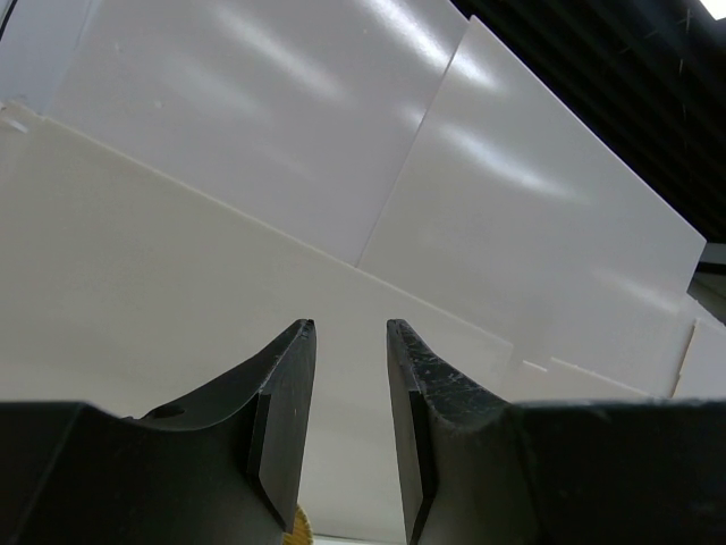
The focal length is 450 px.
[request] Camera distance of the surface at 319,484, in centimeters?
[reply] 96.1
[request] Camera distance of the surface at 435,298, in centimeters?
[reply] 106.6
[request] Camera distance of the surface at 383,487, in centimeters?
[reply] 103.8
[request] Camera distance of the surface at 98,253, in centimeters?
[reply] 71.7
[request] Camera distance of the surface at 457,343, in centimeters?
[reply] 108.5
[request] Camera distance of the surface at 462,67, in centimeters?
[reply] 102.7
